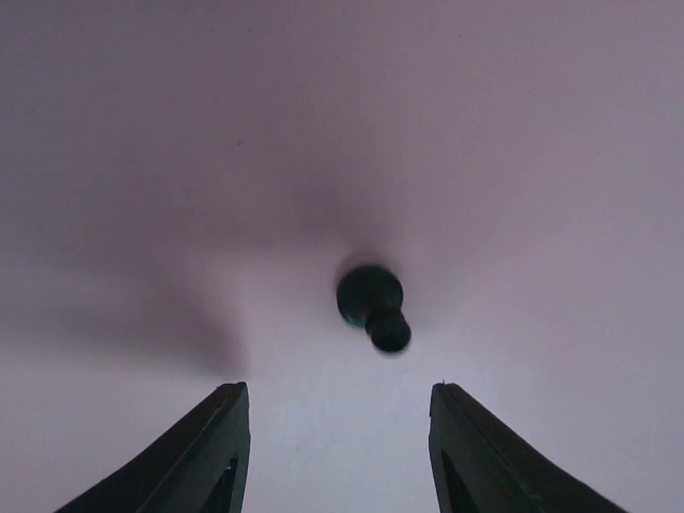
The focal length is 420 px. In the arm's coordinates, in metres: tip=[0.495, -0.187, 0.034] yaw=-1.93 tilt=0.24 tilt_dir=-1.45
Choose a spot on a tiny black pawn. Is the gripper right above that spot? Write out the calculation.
Tiny black pawn: at (369, 291)
Going straight down, the gripper lands at: (329, 373)
Offset right in the image ~ 0.008 m
Offset up in the image ~ 0.025 m
Image right, in the arm's axes = (cos(yaw), sin(yaw)) = (cos(-1.93), sin(-1.93)) = (-0.352, -0.936)
Image up, in the arm's axes = (-sin(yaw), cos(yaw)) = (0.936, -0.352)
Move = offset right * image right + offset up * image up = 0.008 * (-0.352, -0.936) + 0.025 * (0.936, -0.352) = (0.021, -0.016) m
Target = tip + move = (0.495, -0.187) + (0.021, -0.016) = (0.516, -0.203) m
Length of the move = sqrt(0.021**2 + (-0.016)**2) = 0.026 m
Lined up (within 0.02 m)? 0.026 >= 0.02, so no
